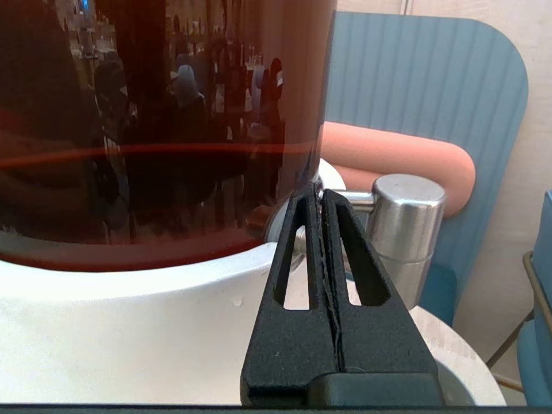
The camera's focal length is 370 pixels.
Does the tap @ 406,227 fall at a range of less than 280 mm from the camera? Answer yes or no. yes
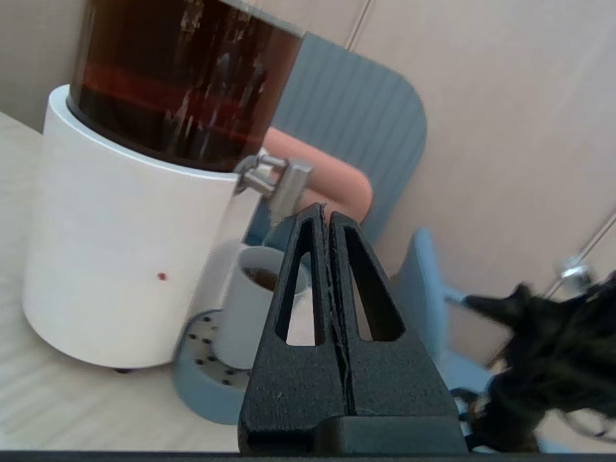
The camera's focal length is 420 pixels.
Does the cup @ 252,302 fall at a range of less than 200 mm from the camera? Answer yes or no. no
